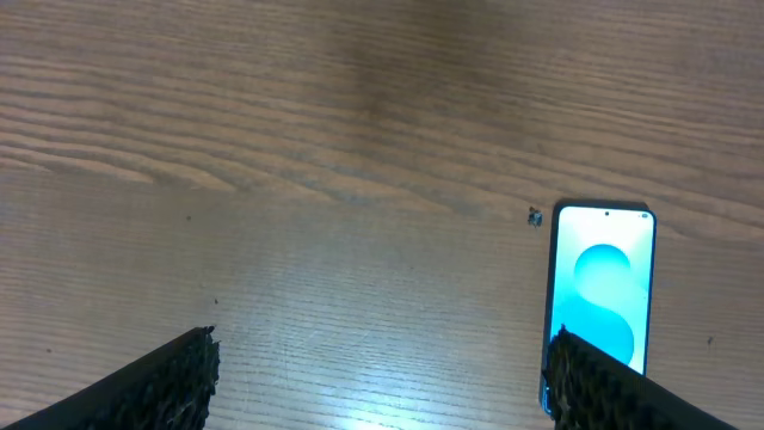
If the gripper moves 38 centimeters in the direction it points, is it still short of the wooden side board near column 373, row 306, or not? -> no
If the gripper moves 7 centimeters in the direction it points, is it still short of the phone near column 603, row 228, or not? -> yes
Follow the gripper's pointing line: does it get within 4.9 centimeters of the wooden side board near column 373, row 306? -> no
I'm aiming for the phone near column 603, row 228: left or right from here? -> right
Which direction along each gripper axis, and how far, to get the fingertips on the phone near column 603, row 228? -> 16.1 centimeters right, then 6.1 centimeters down, then 18.0 centimeters forward
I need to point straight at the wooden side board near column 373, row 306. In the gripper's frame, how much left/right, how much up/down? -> 0.8 centimeters left, then 11.5 centimeters down
